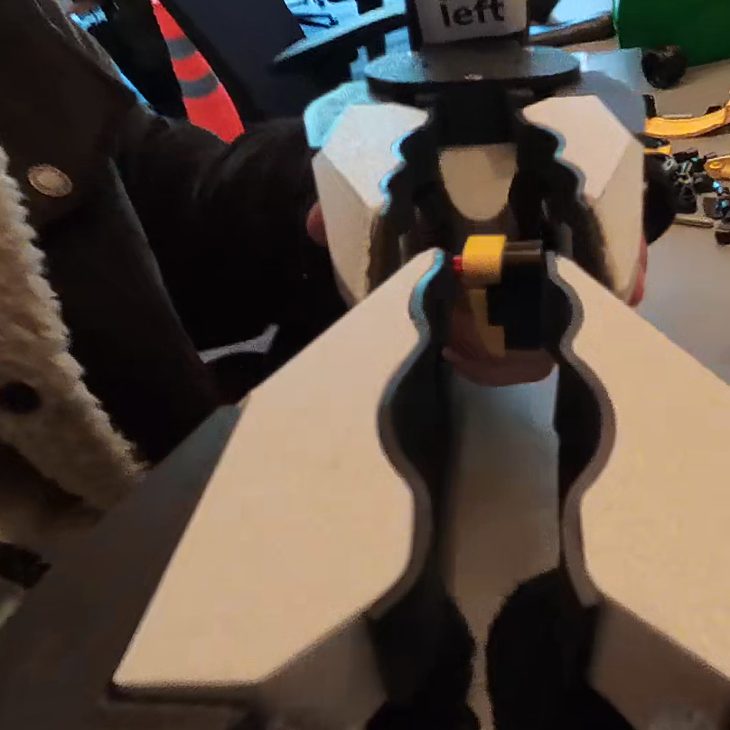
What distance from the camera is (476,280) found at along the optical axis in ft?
0.475

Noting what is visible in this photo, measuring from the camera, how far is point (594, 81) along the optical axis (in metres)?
0.222

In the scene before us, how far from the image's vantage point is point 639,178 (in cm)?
16.2

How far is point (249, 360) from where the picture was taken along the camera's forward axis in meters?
0.393

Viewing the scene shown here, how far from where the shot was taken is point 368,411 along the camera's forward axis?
0.314ft
